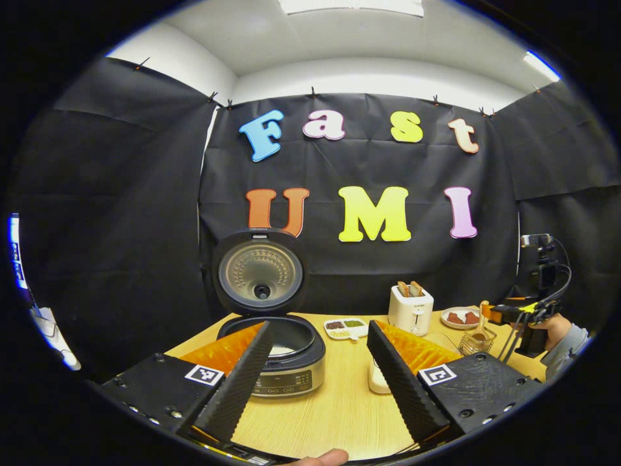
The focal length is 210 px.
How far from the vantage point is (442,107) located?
814 millimetres

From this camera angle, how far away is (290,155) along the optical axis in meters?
0.93

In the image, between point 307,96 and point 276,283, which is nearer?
point 276,283

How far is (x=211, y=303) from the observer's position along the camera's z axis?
37.05 inches

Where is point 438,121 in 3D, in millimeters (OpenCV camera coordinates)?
(692, -708, 817)

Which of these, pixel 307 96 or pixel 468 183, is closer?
pixel 468 183

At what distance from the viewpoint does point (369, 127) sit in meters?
0.88

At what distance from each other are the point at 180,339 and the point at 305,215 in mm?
941

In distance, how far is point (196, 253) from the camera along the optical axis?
3.028 ft

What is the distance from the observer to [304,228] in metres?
0.90

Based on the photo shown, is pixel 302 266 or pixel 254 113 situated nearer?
pixel 302 266

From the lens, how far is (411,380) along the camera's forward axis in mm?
58

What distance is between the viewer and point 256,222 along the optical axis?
934 millimetres

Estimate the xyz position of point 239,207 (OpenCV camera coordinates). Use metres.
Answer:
(-0.346, -0.139, 0.950)

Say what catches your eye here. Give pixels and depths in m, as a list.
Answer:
- round silver-and-black rice cooker (286, 356): 0.284 m

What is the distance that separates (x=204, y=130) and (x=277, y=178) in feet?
1.87

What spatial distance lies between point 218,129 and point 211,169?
0.33 metres

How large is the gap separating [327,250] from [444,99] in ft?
4.22
